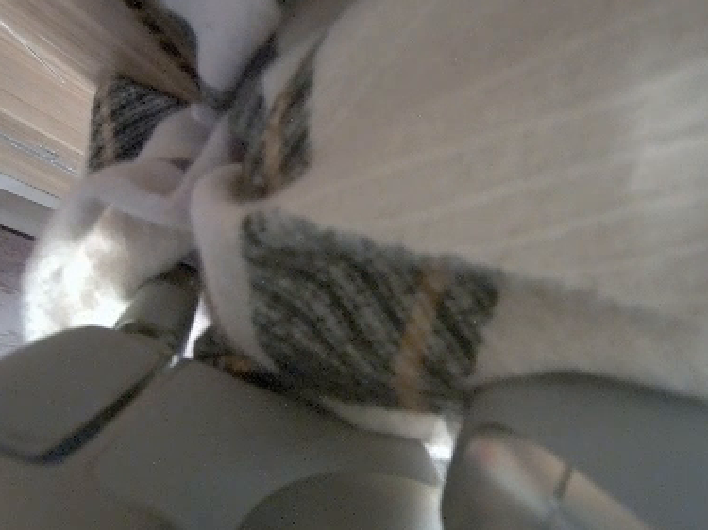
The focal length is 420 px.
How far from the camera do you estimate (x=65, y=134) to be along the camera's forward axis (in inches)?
10.60

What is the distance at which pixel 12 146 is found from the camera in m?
0.346

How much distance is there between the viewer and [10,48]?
184 mm

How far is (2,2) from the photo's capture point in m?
0.153

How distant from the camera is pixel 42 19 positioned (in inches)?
6.05

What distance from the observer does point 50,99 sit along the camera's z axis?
0.222 m

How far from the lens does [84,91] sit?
0.201m

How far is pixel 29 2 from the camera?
147mm
